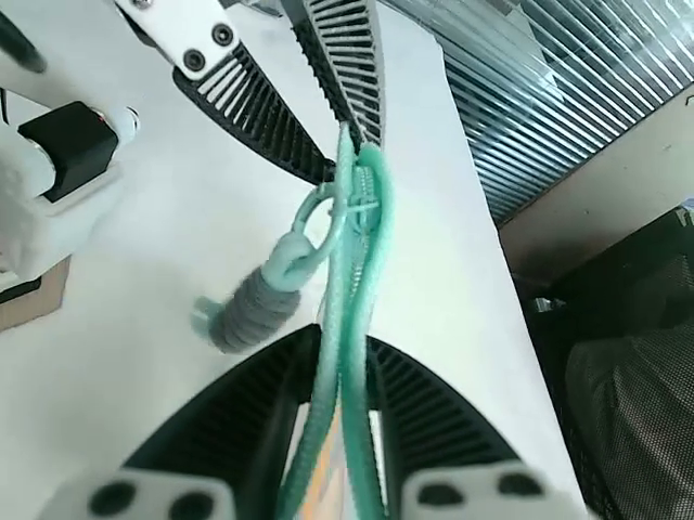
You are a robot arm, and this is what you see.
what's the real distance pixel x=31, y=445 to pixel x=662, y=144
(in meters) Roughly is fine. About 1.35 meters
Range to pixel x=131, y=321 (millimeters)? About 310 millimeters
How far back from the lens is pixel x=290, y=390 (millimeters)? About 112 millimeters
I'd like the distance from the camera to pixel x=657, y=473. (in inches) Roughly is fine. About 27 inches
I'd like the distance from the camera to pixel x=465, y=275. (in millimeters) About 556 millimeters
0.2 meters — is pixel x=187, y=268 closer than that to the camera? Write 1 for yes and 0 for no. 0
